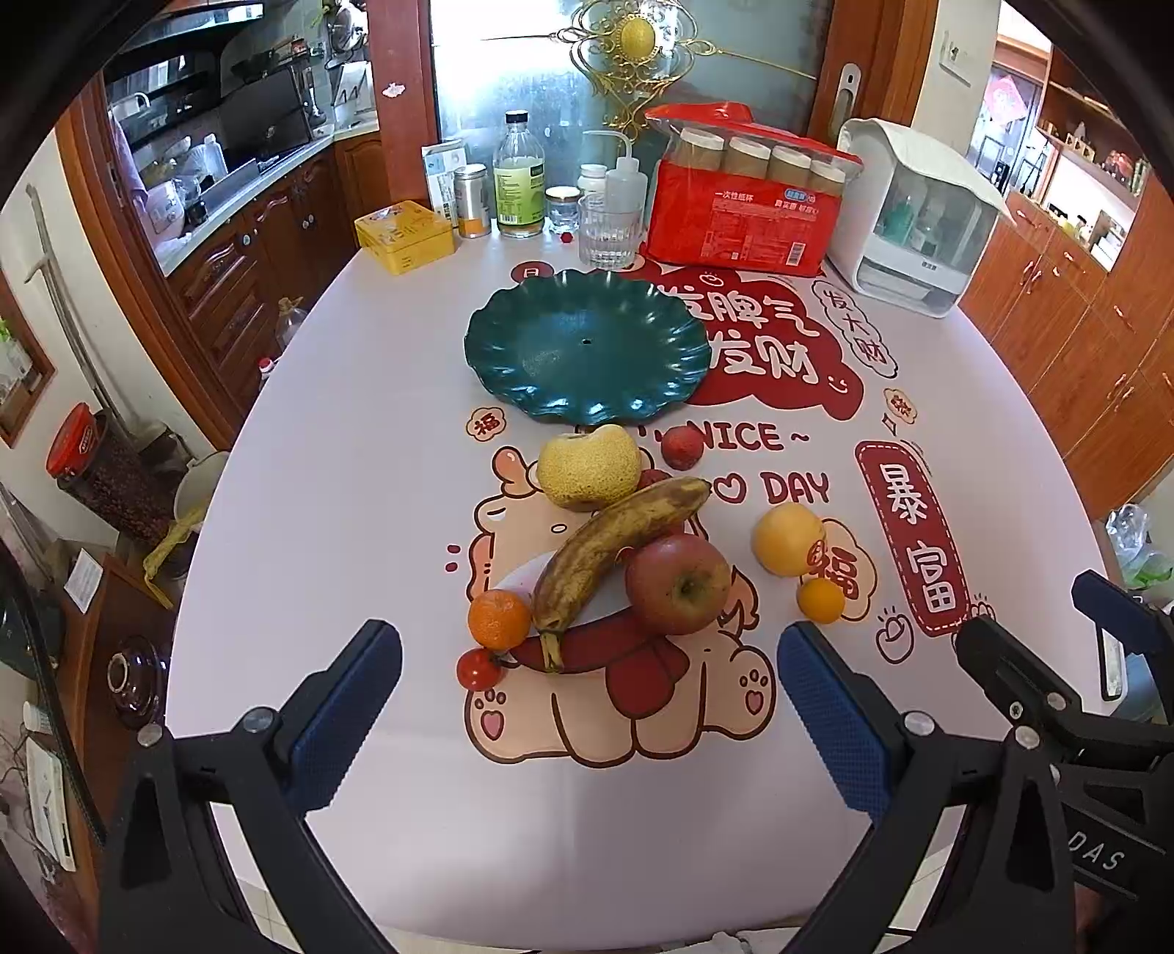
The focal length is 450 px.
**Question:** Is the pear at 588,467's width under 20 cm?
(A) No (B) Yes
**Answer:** (B) Yes

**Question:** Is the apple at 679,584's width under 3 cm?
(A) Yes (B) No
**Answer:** (B) No

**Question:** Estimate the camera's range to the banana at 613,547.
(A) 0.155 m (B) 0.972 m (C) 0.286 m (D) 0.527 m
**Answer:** (C) 0.286 m

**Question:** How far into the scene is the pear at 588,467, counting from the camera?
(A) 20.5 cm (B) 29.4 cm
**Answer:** (B) 29.4 cm

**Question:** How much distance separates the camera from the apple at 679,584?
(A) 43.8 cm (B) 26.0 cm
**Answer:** (B) 26.0 cm

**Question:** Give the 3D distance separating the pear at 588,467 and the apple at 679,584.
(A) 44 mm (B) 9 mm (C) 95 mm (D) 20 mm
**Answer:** (C) 95 mm

